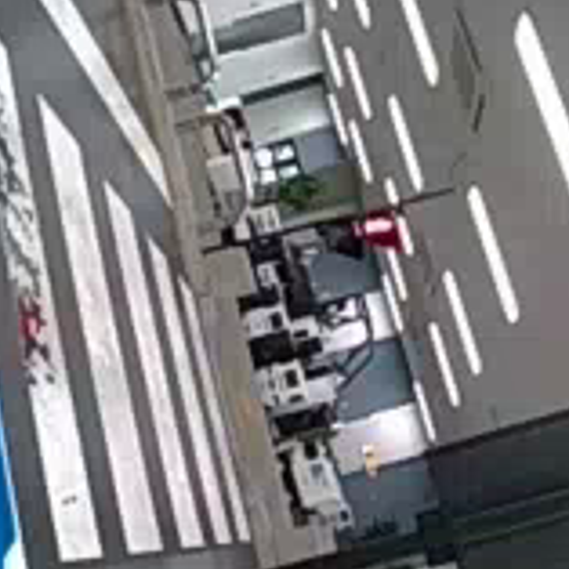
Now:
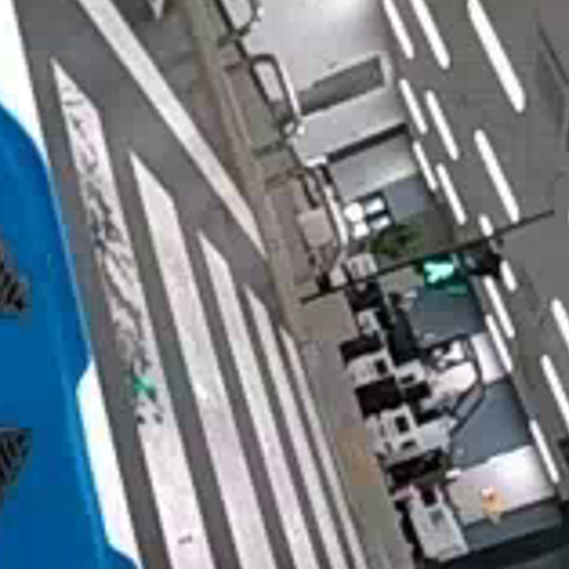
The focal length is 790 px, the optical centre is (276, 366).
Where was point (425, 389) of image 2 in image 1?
[317, 345]
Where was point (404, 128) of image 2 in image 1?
[321, 78]
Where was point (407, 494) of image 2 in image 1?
[290, 446]
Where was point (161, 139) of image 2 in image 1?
[70, 78]
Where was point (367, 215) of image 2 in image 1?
[277, 162]
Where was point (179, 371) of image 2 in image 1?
[74, 327]
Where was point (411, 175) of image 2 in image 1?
[324, 127]
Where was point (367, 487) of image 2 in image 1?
[252, 437]
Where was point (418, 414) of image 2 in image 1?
[308, 370]
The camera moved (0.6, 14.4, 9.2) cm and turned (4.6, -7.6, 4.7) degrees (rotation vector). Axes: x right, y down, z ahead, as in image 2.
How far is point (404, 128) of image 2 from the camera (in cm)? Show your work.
Match in image 1: (321, 78)
Lens distortion: small
With the camera's turn undone = (321, 78) rotated by (-4.6, 7.6, -4.7) degrees = (404, 137)
Shift in y = 137 - 128 = 9 px, too small to triangulate
Depth ≈ 868.9 cm
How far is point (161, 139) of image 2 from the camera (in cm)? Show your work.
Match in image 1: (70, 78)
Lens distortion: small
With the camera's turn undone = (70, 78) rotated by (-4.6, 7.6, -4.7) degrees = (163, 167)
Shift in y = 167 - 139 = 28 px
Pixels from centre = 167 - 366 = -199 px
Depth = (focal length × move down - pixels from centre × move ahead) / shift = (790 × 14.4 - (-199) × 9.2) / 28 = (11376 - (-1830.8)) / 28 = 13206.8 / 28 = 471.7 cm
